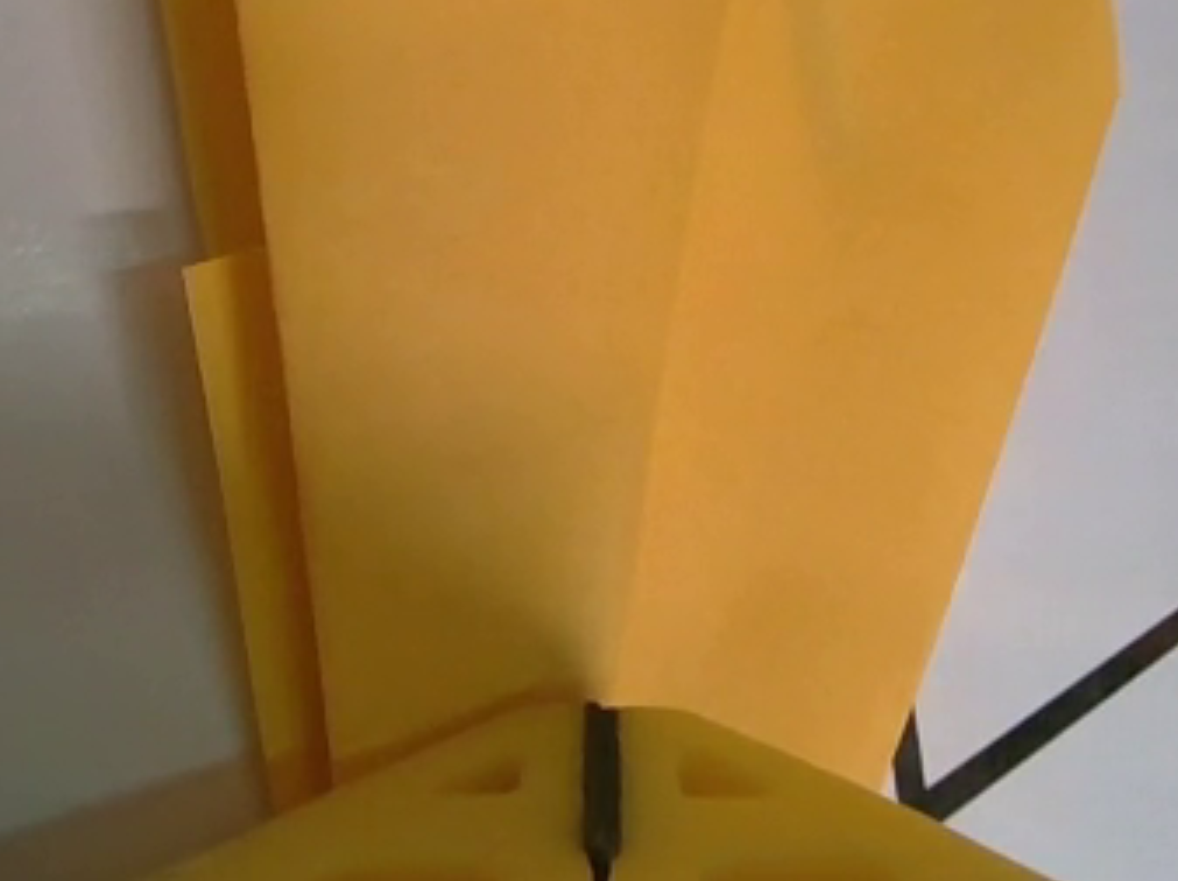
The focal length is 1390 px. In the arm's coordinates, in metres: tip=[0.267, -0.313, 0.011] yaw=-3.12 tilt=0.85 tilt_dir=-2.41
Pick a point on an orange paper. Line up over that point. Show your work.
Orange paper: pixel (623, 96)
Going straight down, the gripper lands at: (556, 760)
Gap right in the image ≈ 0.002 m
Gap up in the image ≈ 0.047 m
Image right, in the arm's axes = (cos(yaw), sin(yaw)) = (cos(-3.12), sin(-3.12)) = (-1.000, -0.022)
Image up, in the arm's axes = (-sin(yaw), cos(yaw)) = (0.022, -1.000)
Move = gap right × image right + gap up × image up = 0.002 × (-1.000, -0.022) + 0.047 × (0.022, -1.000) = (-0.001, -0.047) m
New position = tip + move = (0.267, -0.313) + (-0.001, -0.047) = (0.266, -0.360) m
Distance to move = √((-0.001)² + (-0.047)²) = 0.047 m
Lined up to begin with (within 0.02 m)? 0.047 ≥ 0.02, so no
